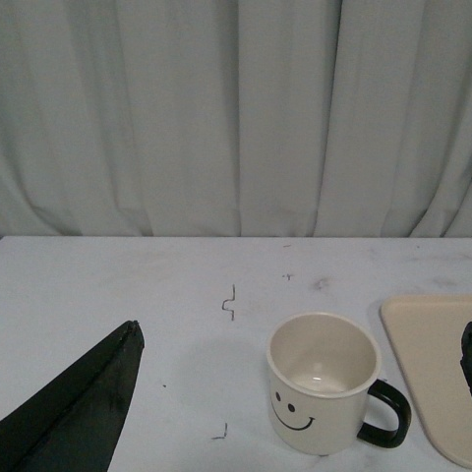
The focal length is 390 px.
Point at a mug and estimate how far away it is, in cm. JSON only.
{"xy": [323, 358], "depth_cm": 38.9}
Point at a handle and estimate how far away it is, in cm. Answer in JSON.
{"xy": [383, 438], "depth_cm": 32.9}
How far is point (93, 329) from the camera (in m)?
0.466
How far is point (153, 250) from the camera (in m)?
0.618
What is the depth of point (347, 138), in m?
0.528
